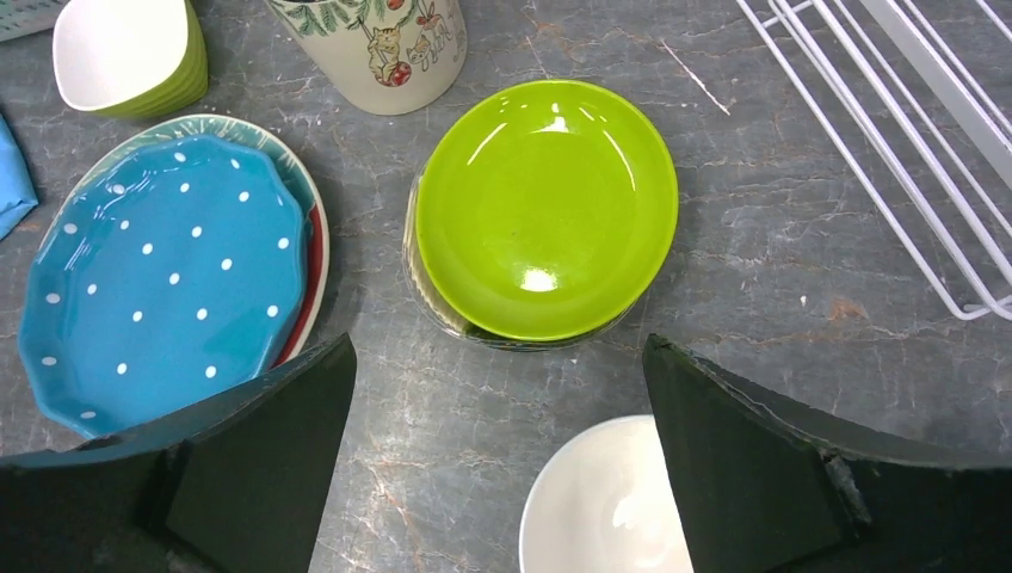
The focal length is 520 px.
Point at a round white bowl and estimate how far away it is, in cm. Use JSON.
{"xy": [599, 524], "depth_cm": 26.6}
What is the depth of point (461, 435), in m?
0.31
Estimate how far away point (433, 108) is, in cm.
35.3
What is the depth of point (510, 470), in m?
0.30
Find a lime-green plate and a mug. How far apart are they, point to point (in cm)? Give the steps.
Lime-green plate: at (549, 185), depth ≈ 30.7 cm
Mug: at (384, 44), depth ≈ 28.8 cm
Offset across the image ≈ 12.0 cm
Depth offset = 30.7 - 28.8 = 1.9 cm
Distance = sqrt(offset across the image^2 + depth offset^2) = sqrt(12.0^2 + 1.9^2) = 12.1 cm
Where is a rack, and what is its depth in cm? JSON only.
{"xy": [957, 193], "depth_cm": 28.7}
